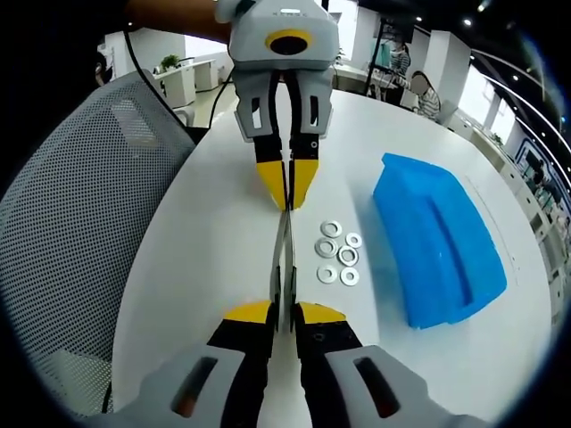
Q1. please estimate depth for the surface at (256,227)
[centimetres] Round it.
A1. The surface at (256,227) sits about 16 cm away.

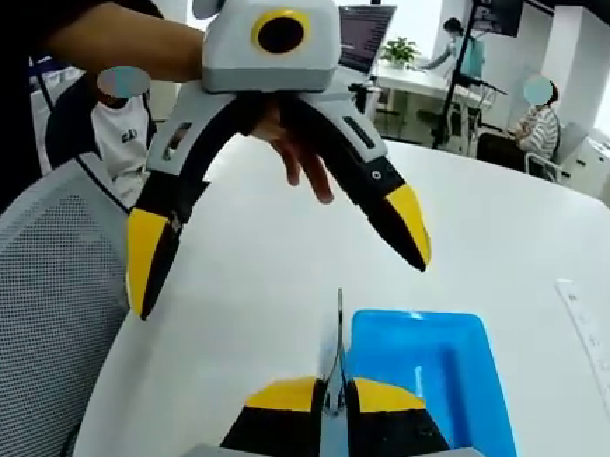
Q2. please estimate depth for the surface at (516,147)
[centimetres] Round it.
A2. The surface at (516,147) sits about 168 cm away.

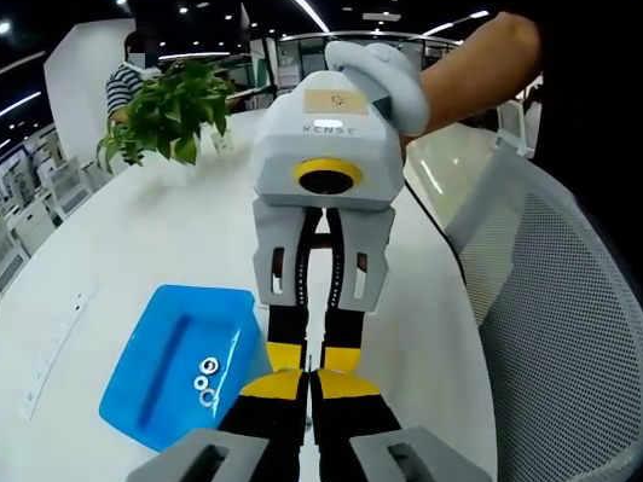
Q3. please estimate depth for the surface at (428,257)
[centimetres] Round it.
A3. The surface at (428,257) sits about 33 cm away.

